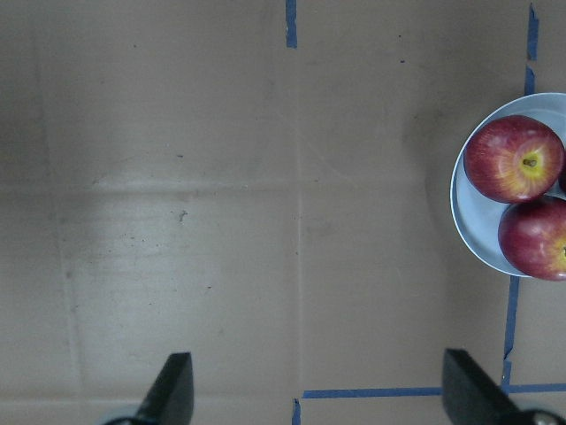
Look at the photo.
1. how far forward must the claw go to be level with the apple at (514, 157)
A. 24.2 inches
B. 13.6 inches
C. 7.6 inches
C
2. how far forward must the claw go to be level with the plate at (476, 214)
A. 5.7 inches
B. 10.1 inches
B
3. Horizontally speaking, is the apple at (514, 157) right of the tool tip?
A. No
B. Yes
B
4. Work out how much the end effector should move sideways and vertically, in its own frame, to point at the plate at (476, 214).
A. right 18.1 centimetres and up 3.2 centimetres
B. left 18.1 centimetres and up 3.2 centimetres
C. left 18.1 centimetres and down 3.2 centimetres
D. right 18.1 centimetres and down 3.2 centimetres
A
